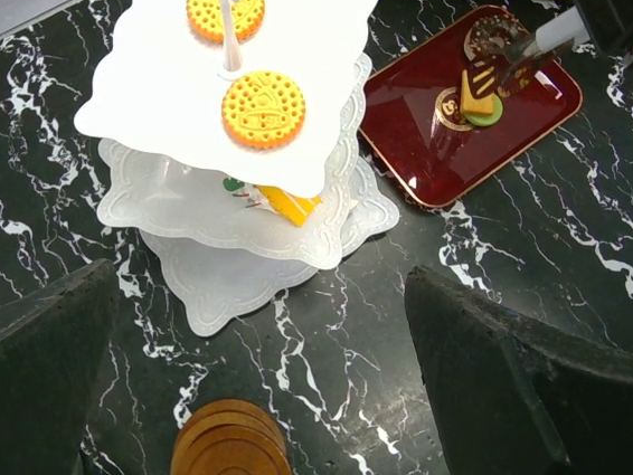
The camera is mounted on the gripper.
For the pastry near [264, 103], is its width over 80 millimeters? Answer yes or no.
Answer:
No
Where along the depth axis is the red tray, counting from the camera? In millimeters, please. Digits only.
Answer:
544
